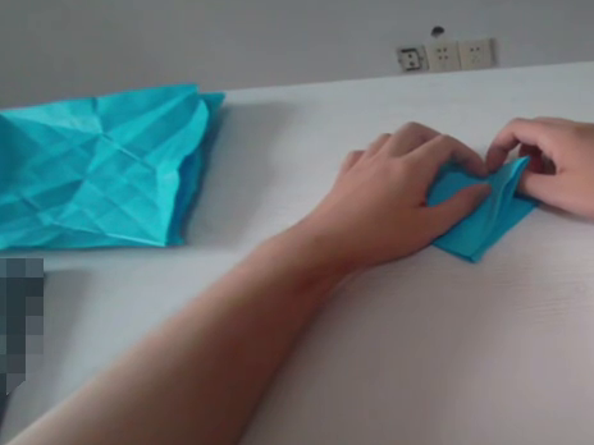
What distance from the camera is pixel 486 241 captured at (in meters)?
0.25

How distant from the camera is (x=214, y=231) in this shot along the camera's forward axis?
1.199ft

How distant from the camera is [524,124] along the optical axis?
26.4cm

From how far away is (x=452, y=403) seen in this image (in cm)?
19.2

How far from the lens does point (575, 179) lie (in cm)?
22.3

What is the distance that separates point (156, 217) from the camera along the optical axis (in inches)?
14.99

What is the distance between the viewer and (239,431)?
0.748 ft

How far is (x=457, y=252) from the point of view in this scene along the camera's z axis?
0.26 m

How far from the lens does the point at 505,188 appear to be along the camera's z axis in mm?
257
